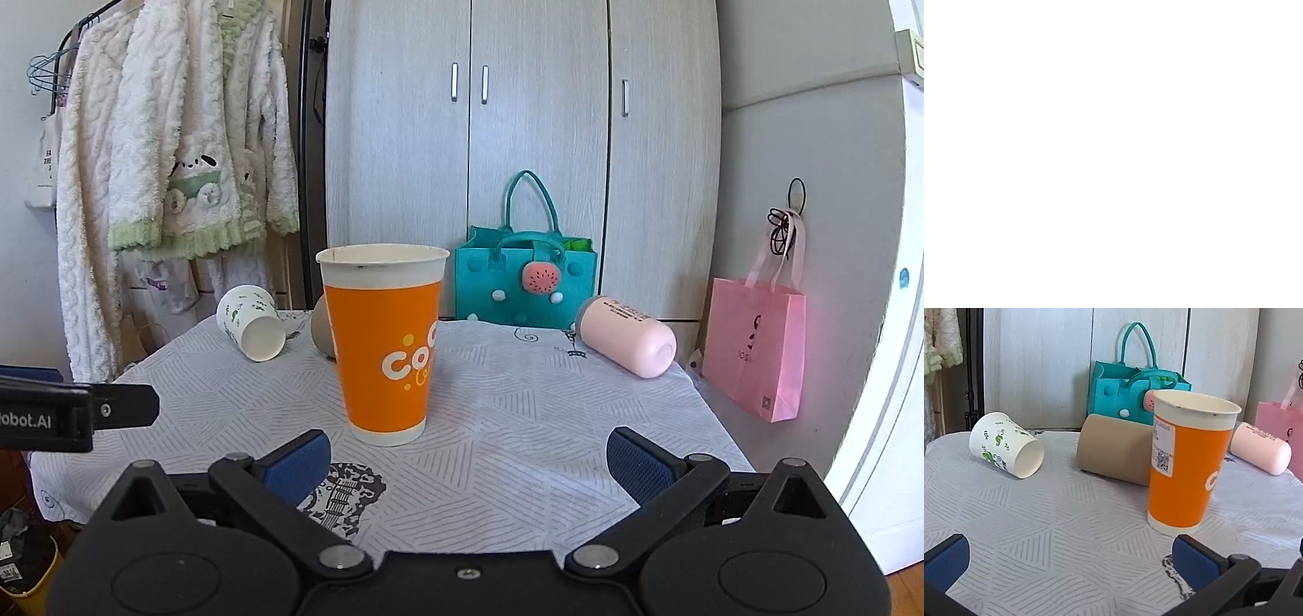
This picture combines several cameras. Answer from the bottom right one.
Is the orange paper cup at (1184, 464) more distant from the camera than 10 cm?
Yes.

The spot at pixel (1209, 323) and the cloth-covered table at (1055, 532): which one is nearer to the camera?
cloth-covered table at (1055, 532)

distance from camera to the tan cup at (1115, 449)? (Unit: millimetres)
384

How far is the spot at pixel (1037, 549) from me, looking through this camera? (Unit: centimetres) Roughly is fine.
27

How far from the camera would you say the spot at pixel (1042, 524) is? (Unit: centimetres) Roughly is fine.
31

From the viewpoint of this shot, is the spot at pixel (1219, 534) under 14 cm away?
No.

